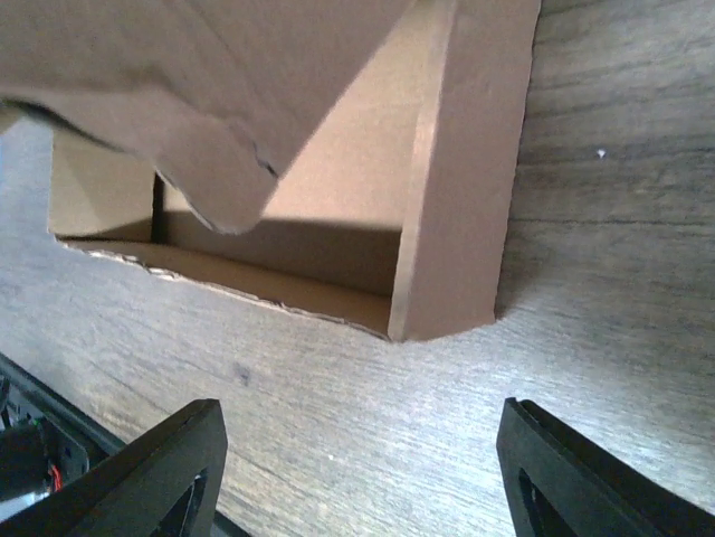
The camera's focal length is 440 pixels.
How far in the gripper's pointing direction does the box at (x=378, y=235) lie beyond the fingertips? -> 10.4 centimeters in the pointing direction.
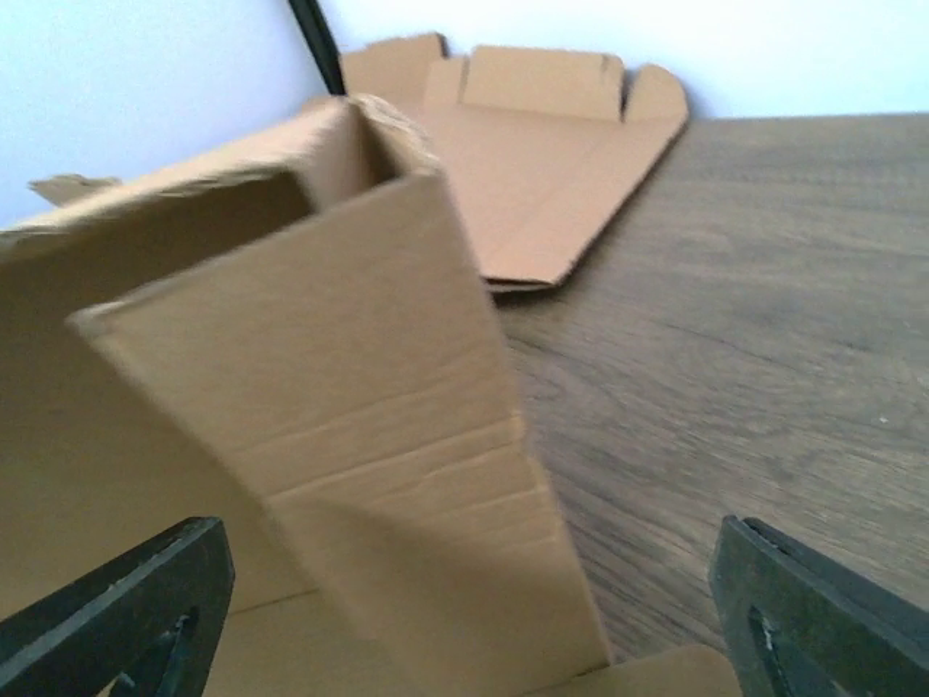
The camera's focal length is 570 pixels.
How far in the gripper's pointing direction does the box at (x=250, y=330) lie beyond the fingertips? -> 1.0 centimeters in the pointing direction.
